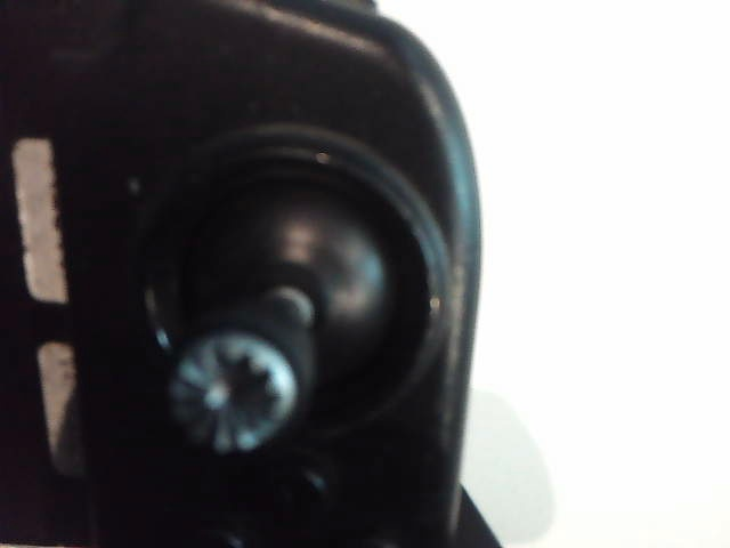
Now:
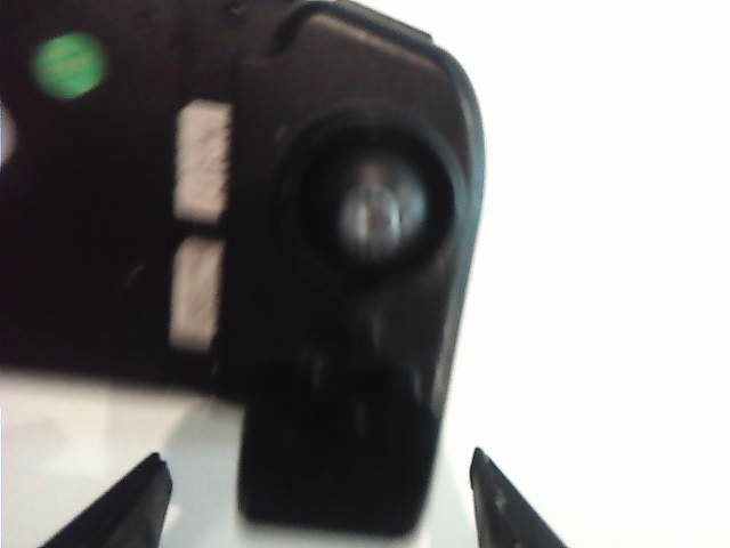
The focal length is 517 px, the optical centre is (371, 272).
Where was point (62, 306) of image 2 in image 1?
out of view
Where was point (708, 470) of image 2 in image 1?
out of view
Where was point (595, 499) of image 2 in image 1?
out of view
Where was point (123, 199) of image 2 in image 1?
out of view
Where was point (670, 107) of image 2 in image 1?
out of view
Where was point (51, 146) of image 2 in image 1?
out of view
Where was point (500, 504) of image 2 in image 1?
out of view
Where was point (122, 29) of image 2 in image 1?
out of view
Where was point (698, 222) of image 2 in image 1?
out of view
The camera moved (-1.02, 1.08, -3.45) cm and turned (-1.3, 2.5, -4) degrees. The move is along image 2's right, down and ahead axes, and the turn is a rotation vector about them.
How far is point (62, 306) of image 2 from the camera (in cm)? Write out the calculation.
In image 1: out of view, so can't triangulate
Depth ≈ 10.4 cm
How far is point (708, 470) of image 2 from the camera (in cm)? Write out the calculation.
In image 1: out of view, so can't triangulate
Depth ≈ 15.5 cm
